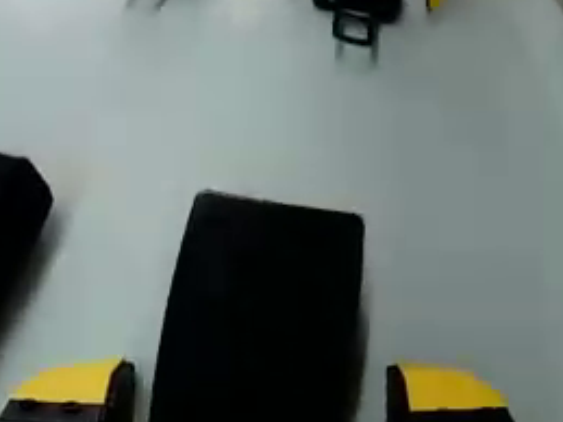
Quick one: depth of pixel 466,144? 19.0 cm.
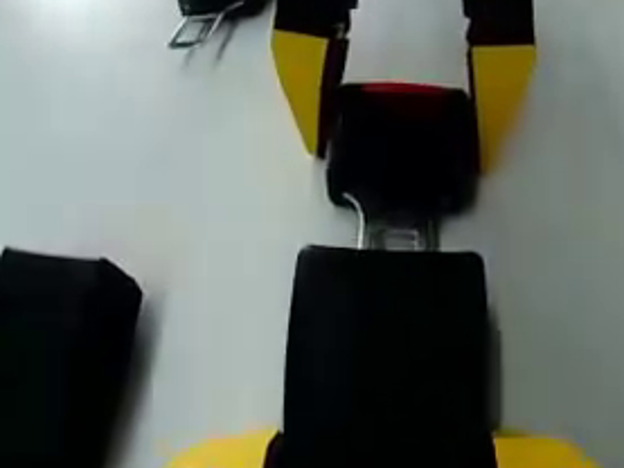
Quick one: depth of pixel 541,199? 15.9 cm.
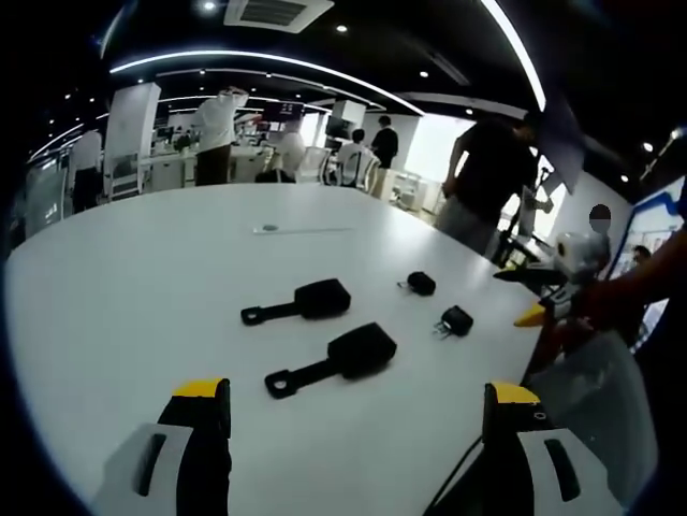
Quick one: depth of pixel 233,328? 25.8 cm.
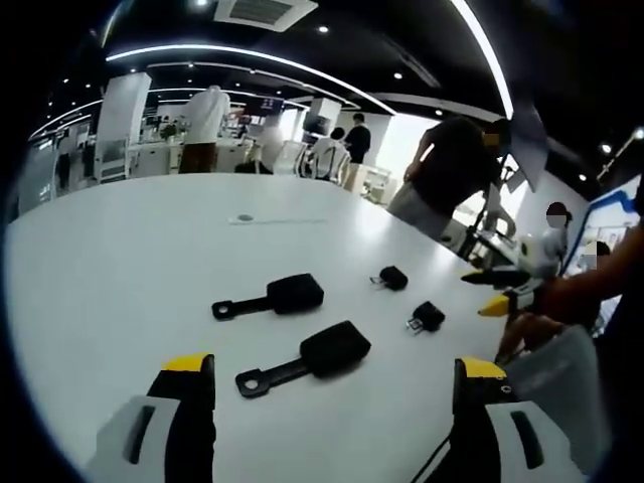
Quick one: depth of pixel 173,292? 24.3 cm.
